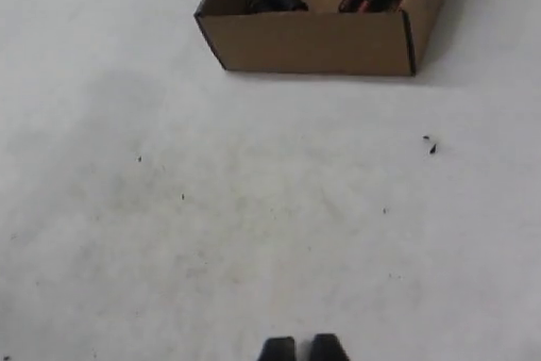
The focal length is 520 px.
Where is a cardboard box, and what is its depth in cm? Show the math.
Location: (319, 40)
Endpoints: (203, 34), (429, 34)
Size in pixels = 429 − 203 = 226 px
Real size ≈ 15.1 cm
Depth = focal length × real size ÷ size in pixels = 520 × 15.1 ÷ 226 = 34.7 cm
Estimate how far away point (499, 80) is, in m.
0.310
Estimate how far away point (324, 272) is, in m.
0.285
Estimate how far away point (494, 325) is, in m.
0.244
